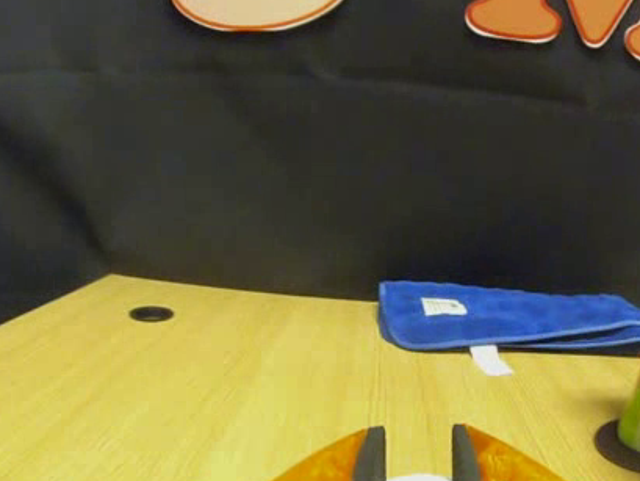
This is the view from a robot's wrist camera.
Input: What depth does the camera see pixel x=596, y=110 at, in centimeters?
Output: around 56 centimeters
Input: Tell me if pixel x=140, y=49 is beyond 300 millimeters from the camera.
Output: yep
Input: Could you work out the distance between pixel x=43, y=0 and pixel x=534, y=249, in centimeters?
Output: around 83 centimeters
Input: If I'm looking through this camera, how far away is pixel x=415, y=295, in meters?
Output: around 0.64 meters
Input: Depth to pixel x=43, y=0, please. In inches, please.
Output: around 23 inches
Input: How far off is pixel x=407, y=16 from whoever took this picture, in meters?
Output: around 0.58 meters
